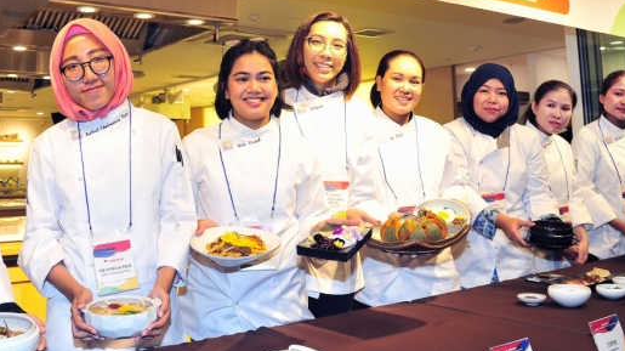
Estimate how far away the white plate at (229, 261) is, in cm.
202.9
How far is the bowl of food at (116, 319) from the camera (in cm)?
160.0
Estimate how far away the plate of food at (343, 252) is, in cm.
201.8
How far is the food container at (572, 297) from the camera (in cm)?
202.5
